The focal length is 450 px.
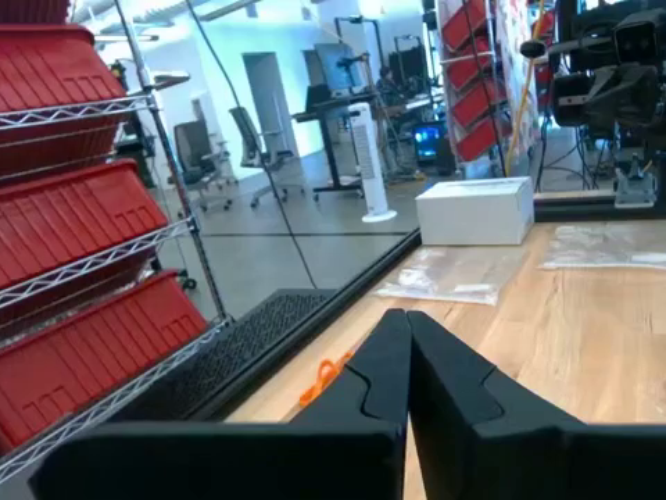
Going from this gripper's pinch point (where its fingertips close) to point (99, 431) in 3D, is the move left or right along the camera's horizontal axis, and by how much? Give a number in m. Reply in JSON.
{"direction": "left", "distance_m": 0.037}

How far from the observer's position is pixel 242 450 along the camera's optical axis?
1.39 inches

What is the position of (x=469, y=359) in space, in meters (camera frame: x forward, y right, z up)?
(0.076, 0.024, -0.019)

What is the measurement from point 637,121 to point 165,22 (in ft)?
18.02

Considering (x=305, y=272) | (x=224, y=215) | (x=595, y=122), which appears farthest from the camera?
(x=224, y=215)

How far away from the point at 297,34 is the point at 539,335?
5.09 m

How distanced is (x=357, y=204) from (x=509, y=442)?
13.864 ft

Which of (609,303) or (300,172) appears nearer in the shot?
(609,303)

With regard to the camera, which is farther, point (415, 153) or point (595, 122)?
point (415, 153)

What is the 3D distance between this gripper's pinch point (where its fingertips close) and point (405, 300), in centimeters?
45.3

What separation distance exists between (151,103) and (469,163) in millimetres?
3003

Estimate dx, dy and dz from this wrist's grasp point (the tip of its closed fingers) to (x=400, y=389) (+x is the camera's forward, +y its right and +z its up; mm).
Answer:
(-42, -9, -1)

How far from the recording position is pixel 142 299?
4.230ft

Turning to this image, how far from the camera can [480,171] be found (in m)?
3.67

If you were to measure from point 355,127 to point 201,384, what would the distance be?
3004 millimetres

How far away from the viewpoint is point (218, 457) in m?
0.04

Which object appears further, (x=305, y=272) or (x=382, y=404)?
(x=305, y=272)

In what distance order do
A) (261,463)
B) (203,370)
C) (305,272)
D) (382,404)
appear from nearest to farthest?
(261,463), (382,404), (203,370), (305,272)

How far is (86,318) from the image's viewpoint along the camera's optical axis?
119.0cm

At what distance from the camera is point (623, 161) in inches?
26.41

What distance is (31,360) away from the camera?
1.09 metres

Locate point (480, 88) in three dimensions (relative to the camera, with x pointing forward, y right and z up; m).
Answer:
(3.473, 1.172, 1.279)

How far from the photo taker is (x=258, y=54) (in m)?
4.96

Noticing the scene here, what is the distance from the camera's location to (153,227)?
1.22m

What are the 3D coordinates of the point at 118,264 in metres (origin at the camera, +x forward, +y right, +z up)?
(1.217, -0.555, -0.038)

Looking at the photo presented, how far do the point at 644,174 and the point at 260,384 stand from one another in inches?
26.49

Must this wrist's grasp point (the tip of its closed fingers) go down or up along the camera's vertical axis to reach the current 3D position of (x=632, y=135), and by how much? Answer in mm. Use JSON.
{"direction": "up", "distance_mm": 182}
